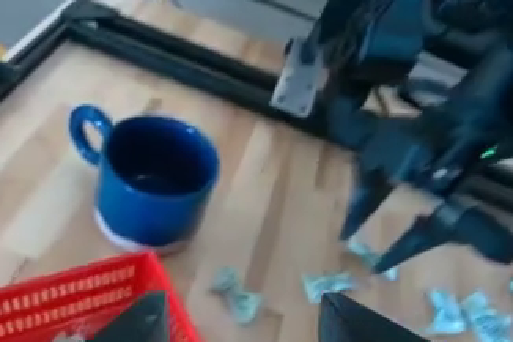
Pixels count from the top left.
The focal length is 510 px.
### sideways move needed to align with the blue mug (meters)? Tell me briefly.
From here, 0.055 m to the left.

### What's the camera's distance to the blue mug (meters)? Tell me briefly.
Roughly 0.500 m.

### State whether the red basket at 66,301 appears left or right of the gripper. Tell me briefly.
Left for the red basket at 66,301.

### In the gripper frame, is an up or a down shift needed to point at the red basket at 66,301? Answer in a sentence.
Move down.

